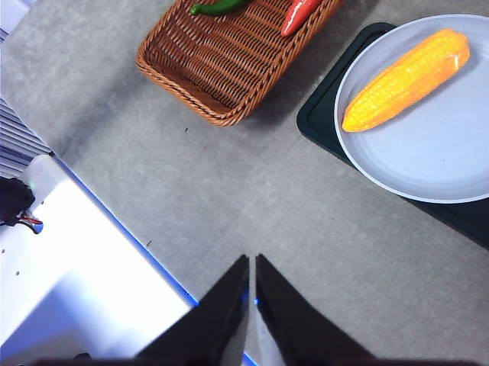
The side of the image the plate at (426, 155) must move toward to reach the brown wicker basket at (219, 62) is the left.
For the brown wicker basket at (219, 62) to get to the corn at (435, 60), it must be dragged across the image to the right.
In this photo, the way the black tray at (467, 217) must go, left or right, to reach the brown wicker basket at (219, 62) is left.
Vertical direction of the black tray at (467, 217) from the corn at (435, 60) in the frame: down
